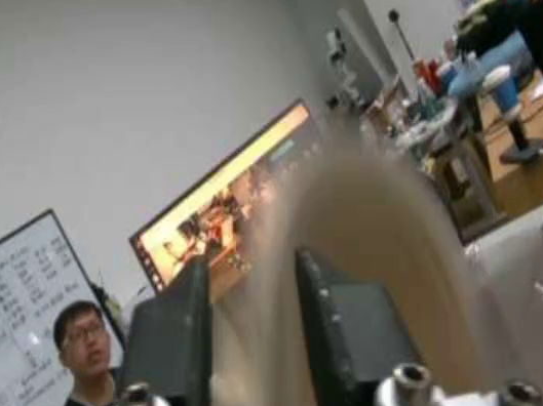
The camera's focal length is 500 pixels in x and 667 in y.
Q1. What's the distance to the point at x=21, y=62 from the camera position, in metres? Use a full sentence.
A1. The estimated depth of the point at x=21, y=62 from the camera is 3.05 m.

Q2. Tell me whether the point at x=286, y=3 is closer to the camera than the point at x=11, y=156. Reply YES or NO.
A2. NO

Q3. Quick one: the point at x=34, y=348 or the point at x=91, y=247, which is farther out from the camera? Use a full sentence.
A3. Between the point at x=91, y=247 and the point at x=34, y=348, the one lying at greater depth is the point at x=91, y=247.

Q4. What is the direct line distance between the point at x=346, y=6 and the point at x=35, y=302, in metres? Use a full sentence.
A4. Measured in 3D, the distance from the point at x=346, y=6 to the point at x=35, y=302 is 4.39 m.

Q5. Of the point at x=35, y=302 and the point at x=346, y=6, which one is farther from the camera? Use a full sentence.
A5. Of the point at x=346, y=6 and the point at x=35, y=302, the one with the larger depth is the point at x=346, y=6.

